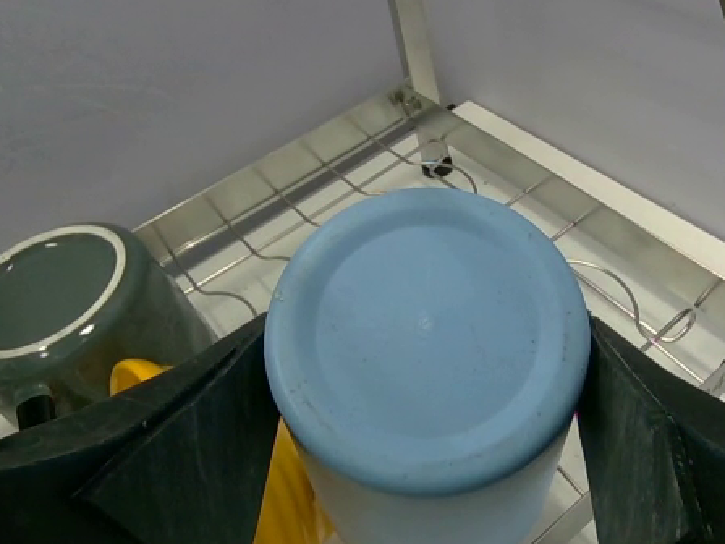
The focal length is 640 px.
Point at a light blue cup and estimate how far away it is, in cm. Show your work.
Position in the image: (429, 319)
Edge pixels: (266, 330), (567, 426)
Size in pixels = sqrt((567 - 266)**2 + (426 - 330)**2) = 316 px
Actual size ~ 5.6 cm
Distance from the camera = focal length * actual size / size in pixels = 640 * 5.6 / 316 = 11.3 cm
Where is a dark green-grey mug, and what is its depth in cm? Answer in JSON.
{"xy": [76, 301], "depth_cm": 25.1}
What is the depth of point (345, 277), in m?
0.12
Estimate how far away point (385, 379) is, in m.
0.11
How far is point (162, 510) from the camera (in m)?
0.08
